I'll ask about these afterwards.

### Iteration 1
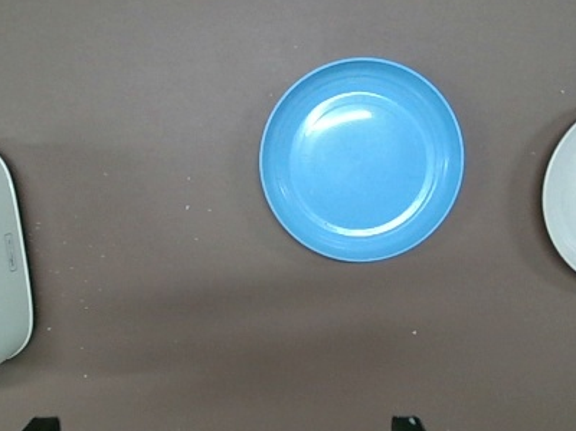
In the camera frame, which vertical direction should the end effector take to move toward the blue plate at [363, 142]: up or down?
Up.
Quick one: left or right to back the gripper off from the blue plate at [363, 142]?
Left.

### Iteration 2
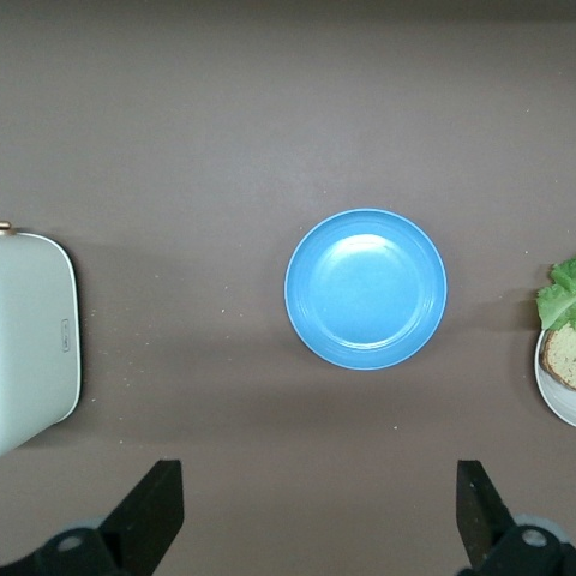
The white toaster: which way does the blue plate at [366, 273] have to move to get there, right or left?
Left.
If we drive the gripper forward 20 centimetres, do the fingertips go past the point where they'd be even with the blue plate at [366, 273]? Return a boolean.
False

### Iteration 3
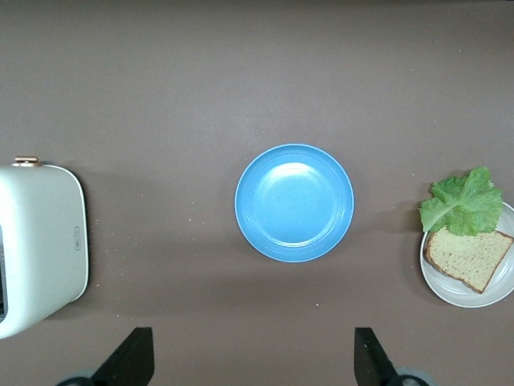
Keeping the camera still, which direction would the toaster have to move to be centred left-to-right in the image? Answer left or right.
Right.
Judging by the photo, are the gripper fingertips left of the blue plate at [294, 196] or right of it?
Left.
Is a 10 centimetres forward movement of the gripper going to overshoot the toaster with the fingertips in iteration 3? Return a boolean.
False
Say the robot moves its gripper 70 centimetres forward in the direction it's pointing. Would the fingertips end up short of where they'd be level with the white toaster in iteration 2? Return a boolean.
False
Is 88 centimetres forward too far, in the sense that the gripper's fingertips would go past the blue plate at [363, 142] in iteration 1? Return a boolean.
True
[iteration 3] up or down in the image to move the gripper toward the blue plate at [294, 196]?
Up.
